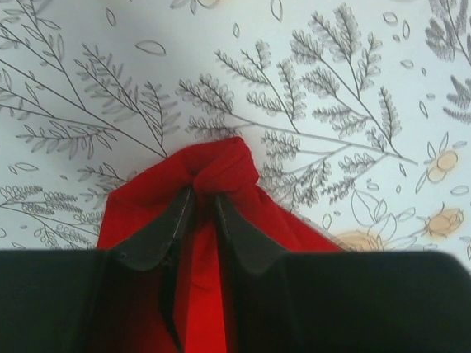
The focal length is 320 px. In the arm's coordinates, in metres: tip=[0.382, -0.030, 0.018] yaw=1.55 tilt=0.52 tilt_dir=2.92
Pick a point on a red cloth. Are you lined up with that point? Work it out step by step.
Red cloth: pixel (220, 167)
Going straight down, the gripper lands at: (202, 197)
Error right in the image ≈ 0.008 m
Error up in the image ≈ 0.016 m
Image right, in the arm's axes = (cos(yaw), sin(yaw)) = (cos(1.55), sin(1.55)) = (0.021, 1.000)
Image up, in the arm's axes = (-sin(yaw), cos(yaw)) = (-1.000, 0.021)
Move = error right × image right + error up × image up = 0.008 × (0.021, 1.000) + 0.016 × (-1.000, 0.021) = (-0.016, 0.008) m
Goal = tip + move = (0.382, -0.030) + (-0.016, 0.008) = (0.366, -0.022) m
Distance to move = √((-0.016)² + 0.008²) = 0.018 m
Lined up (within 0.02 m)? 0.018 < 0.02, so yes
